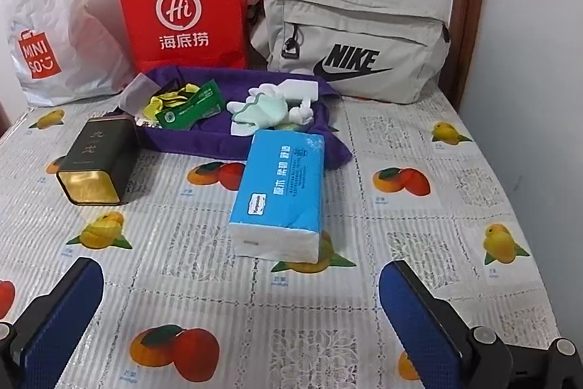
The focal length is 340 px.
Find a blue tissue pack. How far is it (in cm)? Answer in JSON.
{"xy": [275, 214], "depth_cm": 31.5}
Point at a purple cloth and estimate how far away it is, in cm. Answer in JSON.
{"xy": [208, 138], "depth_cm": 45.7}
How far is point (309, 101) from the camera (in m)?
0.476
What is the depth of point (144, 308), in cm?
30.3
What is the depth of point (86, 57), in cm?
56.0
